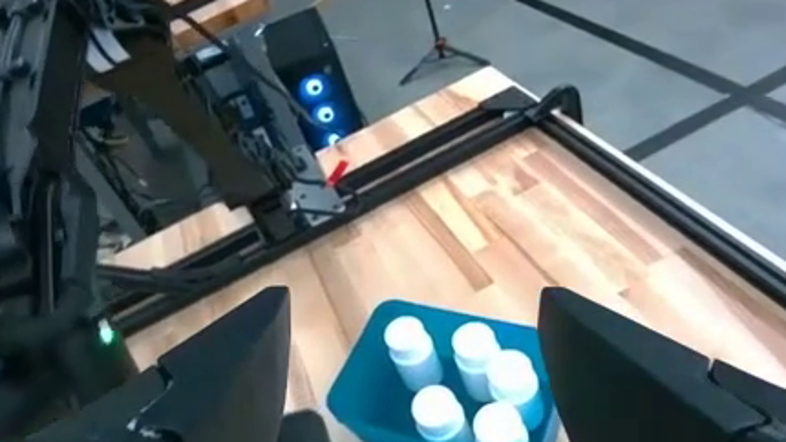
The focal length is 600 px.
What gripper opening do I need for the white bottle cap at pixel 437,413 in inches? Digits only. 1.5
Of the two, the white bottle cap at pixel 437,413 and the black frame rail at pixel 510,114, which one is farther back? black frame rail
